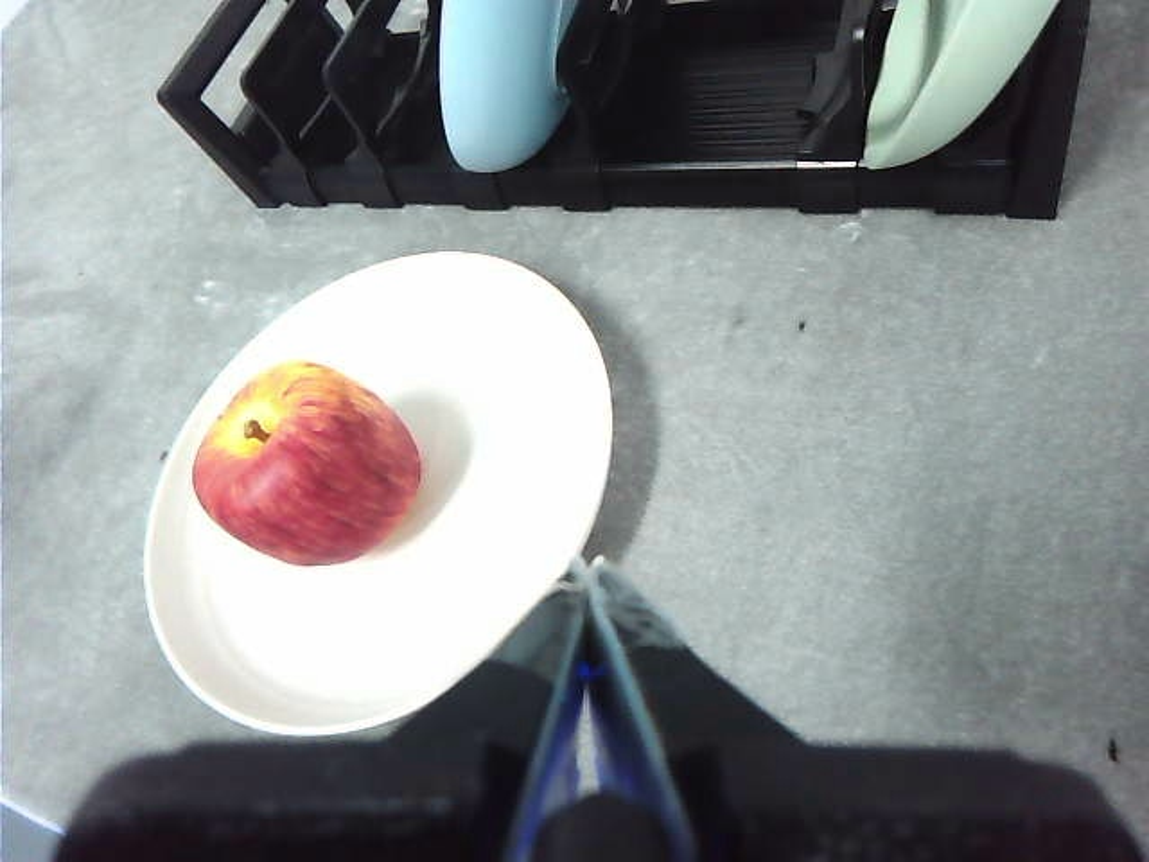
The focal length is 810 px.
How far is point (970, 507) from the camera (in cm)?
25.4
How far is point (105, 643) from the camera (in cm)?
34.7
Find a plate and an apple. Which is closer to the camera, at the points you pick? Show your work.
Plate: pixel (480, 354), depth ≈ 34.2 cm
Apple: pixel (309, 467), depth ≈ 27.1 cm
Comparison: 27.1 < 34.2
Closer: apple
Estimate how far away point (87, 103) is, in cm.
60.4
